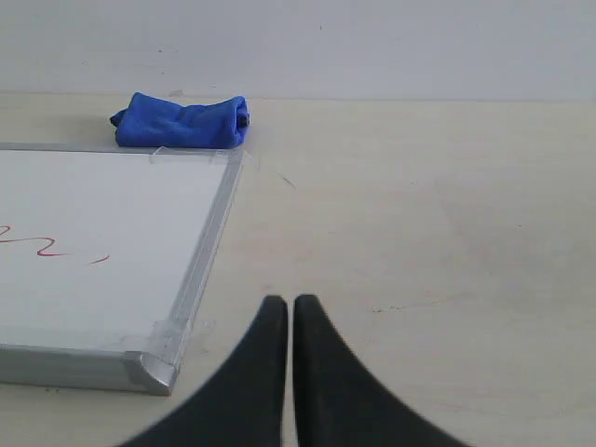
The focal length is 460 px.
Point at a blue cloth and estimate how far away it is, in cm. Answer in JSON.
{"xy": [183, 121], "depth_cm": 54.5}
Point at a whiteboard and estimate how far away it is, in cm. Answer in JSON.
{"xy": [103, 252], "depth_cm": 39.8}
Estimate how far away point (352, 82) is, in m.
0.643
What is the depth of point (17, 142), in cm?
56.4
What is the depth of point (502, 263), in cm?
38.5
